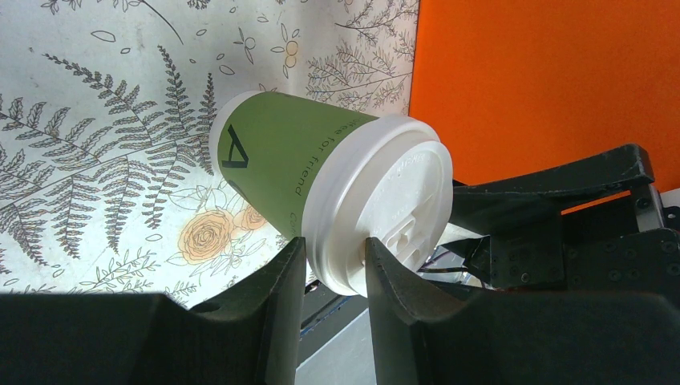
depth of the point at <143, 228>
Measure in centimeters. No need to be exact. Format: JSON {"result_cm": 19}
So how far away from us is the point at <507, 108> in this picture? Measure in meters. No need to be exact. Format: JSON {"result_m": 0.29}
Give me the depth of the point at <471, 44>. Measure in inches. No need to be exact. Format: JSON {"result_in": 12}
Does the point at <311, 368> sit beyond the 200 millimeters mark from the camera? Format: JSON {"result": true}
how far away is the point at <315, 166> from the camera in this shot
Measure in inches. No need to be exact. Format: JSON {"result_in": 6}
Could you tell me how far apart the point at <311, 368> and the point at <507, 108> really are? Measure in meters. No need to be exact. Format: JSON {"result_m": 0.39}
